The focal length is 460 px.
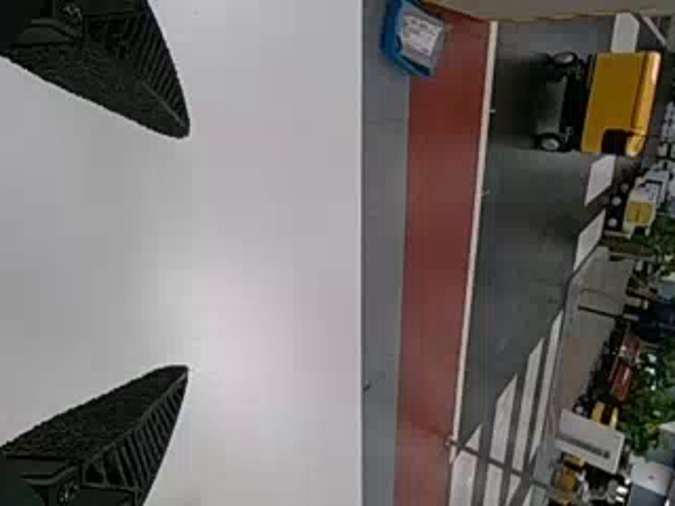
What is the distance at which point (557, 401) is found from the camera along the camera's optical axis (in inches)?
267.52

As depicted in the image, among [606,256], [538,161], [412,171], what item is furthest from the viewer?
[606,256]

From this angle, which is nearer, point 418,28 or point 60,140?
point 60,140

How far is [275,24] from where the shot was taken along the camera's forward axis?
1.164ft

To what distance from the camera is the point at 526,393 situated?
16.775ft

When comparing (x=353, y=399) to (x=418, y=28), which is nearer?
(x=353, y=399)

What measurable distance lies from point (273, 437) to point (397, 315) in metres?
1.975

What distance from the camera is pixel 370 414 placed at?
7.767ft

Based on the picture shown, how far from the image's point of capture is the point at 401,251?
90.74 inches

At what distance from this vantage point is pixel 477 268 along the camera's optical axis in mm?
3220

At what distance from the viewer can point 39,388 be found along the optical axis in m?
0.283

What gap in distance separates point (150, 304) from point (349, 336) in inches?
9.84

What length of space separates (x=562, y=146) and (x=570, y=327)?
3.917 m

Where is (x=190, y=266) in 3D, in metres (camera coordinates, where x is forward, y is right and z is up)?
(0.346, -0.108, -0.010)

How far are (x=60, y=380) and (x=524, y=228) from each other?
4090 mm

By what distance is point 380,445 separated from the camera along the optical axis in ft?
8.363

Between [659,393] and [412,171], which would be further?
[659,393]

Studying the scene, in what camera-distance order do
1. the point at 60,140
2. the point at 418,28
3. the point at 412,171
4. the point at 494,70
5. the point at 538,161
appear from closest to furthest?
the point at 60,140 → the point at 418,28 → the point at 412,171 → the point at 494,70 → the point at 538,161

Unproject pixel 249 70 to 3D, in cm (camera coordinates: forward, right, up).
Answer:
(34.8, -6.5, 13.7)

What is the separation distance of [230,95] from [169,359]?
0.200 meters

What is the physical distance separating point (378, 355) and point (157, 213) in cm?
209.3

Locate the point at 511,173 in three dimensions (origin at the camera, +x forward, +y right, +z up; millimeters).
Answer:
(3392, 1328, 603)

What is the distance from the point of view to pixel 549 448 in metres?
6.836
